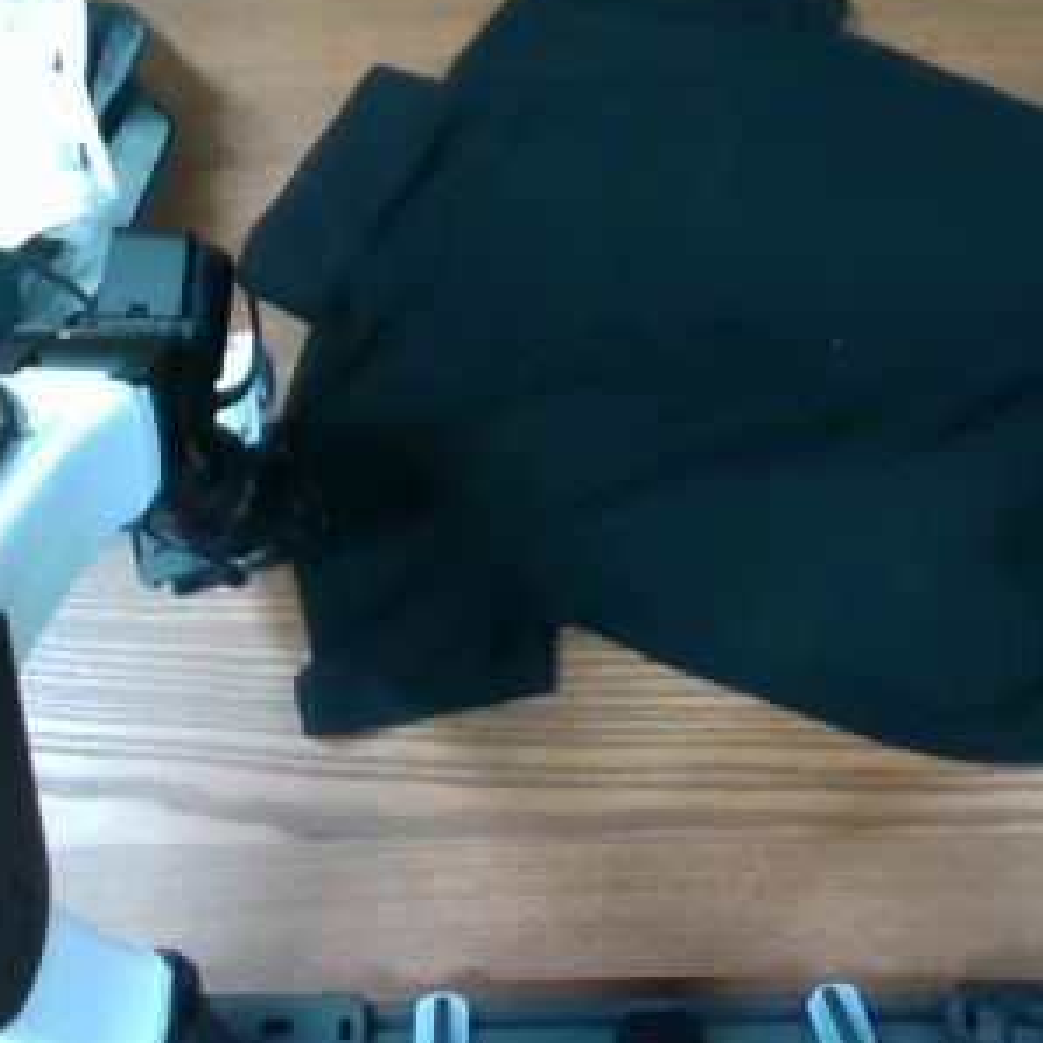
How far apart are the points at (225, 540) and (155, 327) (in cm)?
12.4
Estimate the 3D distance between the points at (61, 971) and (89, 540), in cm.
15.6
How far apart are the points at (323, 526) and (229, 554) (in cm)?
5.1
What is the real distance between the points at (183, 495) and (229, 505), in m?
0.04
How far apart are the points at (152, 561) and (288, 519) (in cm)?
7.5
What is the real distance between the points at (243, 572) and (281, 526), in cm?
3.5
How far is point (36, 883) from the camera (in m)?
0.49
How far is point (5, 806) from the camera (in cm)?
46.3
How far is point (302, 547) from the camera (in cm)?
82.1
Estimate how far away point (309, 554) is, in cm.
81.9
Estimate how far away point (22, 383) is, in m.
0.61
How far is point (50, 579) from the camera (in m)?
0.55
